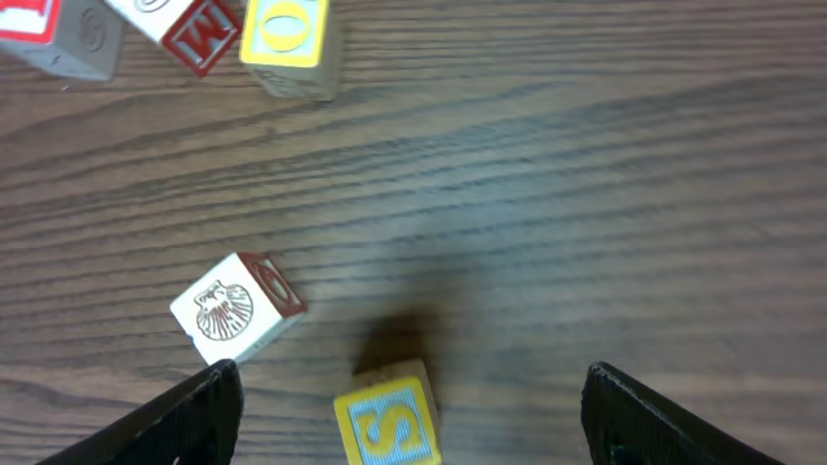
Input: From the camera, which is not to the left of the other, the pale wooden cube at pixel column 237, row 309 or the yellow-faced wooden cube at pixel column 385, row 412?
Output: The yellow-faced wooden cube
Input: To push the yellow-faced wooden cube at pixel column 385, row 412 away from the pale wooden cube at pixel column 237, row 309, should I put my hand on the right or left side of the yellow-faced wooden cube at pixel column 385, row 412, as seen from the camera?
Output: Left
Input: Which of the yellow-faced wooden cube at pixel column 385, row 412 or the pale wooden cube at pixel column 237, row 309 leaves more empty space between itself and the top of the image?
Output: The yellow-faced wooden cube
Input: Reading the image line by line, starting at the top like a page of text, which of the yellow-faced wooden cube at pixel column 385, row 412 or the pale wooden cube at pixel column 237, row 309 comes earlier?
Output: The pale wooden cube
